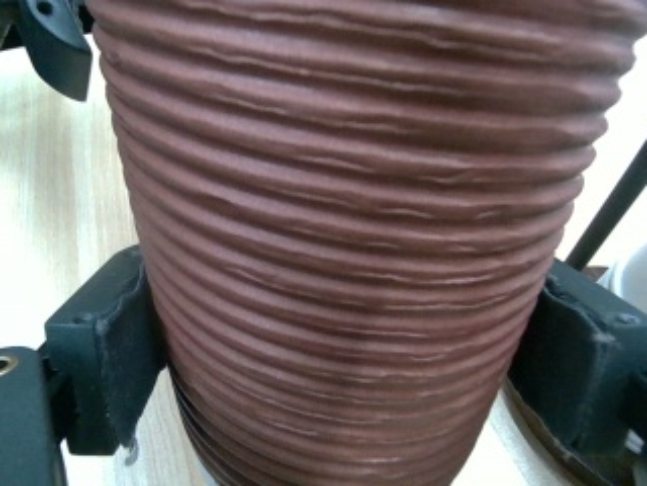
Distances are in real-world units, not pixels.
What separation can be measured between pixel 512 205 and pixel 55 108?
14.58 inches

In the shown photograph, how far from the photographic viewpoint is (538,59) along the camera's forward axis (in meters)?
0.044

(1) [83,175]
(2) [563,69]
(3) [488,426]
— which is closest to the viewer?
(2) [563,69]

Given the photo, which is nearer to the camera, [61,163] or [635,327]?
[635,327]

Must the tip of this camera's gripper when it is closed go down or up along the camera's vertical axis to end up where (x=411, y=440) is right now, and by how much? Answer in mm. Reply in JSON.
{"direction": "down", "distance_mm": 25}

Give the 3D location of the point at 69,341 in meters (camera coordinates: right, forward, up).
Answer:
(-0.038, 0.062, -0.015)

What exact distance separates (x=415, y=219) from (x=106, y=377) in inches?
2.03

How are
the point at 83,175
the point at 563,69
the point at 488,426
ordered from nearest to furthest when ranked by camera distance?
the point at 563,69
the point at 488,426
the point at 83,175

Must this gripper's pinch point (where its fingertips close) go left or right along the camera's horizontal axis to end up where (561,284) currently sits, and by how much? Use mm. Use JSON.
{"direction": "right", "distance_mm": 42}

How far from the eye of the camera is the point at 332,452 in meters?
0.068

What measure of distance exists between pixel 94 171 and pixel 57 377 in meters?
0.253

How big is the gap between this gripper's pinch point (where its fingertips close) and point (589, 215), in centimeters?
21.4

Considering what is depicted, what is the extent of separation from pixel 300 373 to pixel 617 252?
9.60 inches

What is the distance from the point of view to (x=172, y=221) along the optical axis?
5.7 centimetres

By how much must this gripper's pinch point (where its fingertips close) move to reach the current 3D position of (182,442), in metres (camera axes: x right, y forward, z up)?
(-0.058, 0.064, -0.076)

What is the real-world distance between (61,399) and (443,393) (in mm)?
57

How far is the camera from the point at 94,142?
0.299 metres

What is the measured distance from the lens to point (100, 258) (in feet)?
0.769

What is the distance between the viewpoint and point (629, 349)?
6.9cm

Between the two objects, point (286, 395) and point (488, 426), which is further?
point (488, 426)

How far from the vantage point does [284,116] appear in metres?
0.045

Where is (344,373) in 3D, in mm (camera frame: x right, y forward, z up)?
(3, 61, -18)

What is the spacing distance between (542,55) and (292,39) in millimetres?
24

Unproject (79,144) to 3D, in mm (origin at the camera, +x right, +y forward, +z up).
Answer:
(-172, 297, 69)

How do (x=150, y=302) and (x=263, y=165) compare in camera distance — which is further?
(x=150, y=302)

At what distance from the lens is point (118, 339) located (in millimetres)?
67

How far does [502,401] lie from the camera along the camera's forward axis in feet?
0.632
